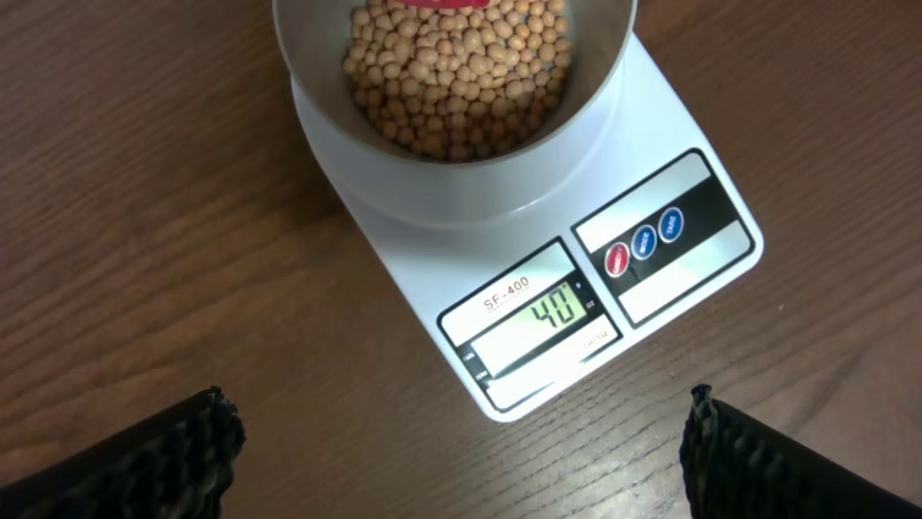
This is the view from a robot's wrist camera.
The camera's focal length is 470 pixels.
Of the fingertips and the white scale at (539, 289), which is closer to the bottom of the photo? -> The fingertips are nearer the bottom of the photo than the white scale at (539, 289).
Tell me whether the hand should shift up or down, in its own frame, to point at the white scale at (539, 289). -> To aim directly at the white scale at (539, 289), the end effector must shift, in its own frame, down.
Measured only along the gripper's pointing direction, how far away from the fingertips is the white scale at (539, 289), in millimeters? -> For the fingertips to be even with the white scale at (539, 289), the arm must advance 113 millimetres.
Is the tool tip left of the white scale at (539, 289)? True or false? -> true
